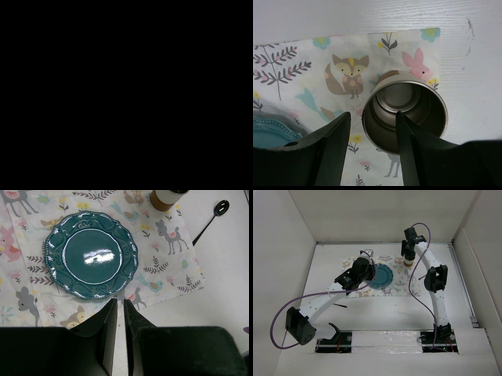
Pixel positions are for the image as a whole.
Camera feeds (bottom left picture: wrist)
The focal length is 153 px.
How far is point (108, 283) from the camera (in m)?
0.350
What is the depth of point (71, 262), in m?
0.337
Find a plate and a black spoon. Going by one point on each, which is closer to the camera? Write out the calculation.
Plate: at (91, 255), depth ≈ 35.2 cm
Black spoon: at (212, 219), depth ≈ 47.7 cm
Depths: 35.2 < 47.7
Answer: plate
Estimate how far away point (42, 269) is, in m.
0.324
